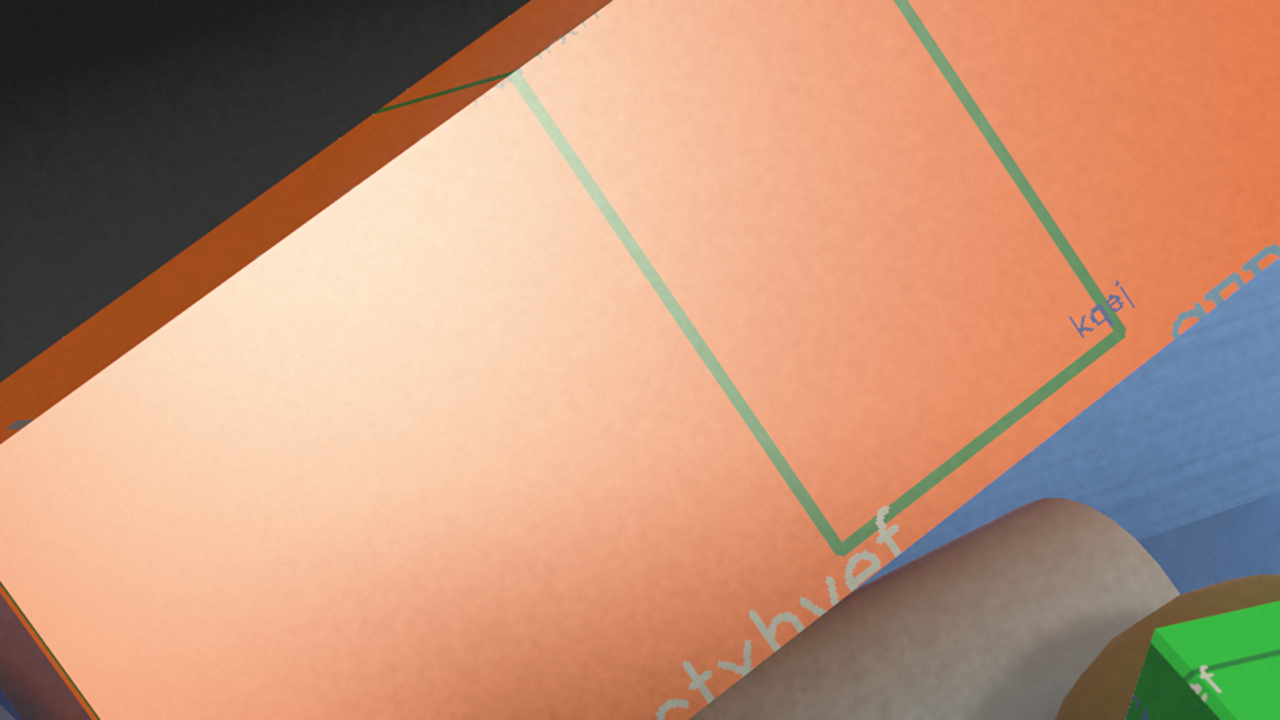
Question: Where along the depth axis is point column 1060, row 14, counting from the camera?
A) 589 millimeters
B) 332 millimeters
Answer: A) 589 millimeters

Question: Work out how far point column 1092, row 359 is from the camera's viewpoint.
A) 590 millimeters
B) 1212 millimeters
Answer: A) 590 millimeters

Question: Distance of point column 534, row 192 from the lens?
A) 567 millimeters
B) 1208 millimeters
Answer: A) 567 millimeters

